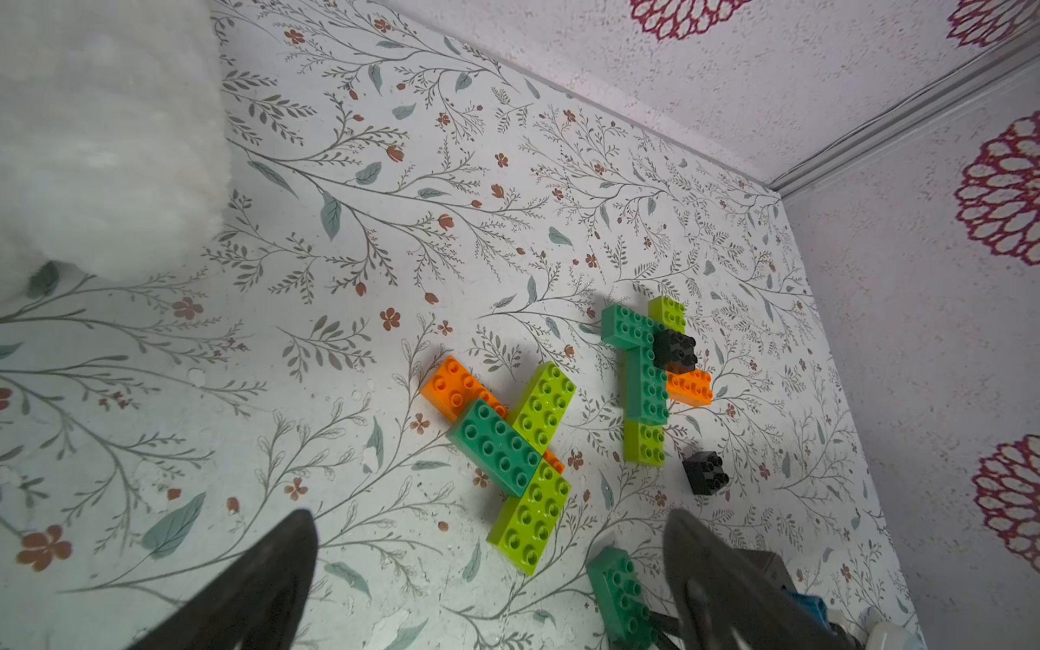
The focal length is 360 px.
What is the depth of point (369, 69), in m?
0.351
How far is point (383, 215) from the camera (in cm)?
31.2
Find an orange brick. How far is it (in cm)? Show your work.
Location: (453, 389)
Endpoints: (447, 417), (480, 383)
Size in the image = √((480 − 447)² + (417 − 383)²) = 47 px
Physical size ≈ 3.4 cm
Distance = focal length × physical size / size in the image = 360 × 3.4 / 47 = 26.0 cm
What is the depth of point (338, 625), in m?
0.219
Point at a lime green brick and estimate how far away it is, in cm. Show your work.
Location: (528, 518)
Endpoints: (506, 503), (555, 527)
Size in the image = √((555 − 506)² + (527 − 503)²) = 55 px
Physical size ≈ 3.8 cm
Distance = focal length × physical size / size in the image = 360 × 3.8 / 55 = 24.9 cm
